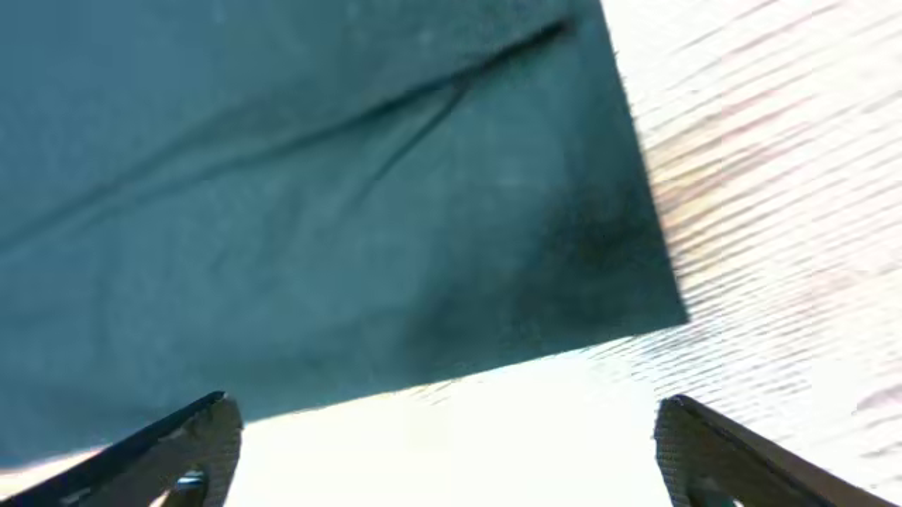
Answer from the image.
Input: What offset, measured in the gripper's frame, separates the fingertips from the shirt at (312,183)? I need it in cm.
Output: left by 5.8, then up by 1.7, then forward by 11.6
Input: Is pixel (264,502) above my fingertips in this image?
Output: no
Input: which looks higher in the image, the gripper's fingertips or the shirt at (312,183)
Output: the shirt at (312,183)
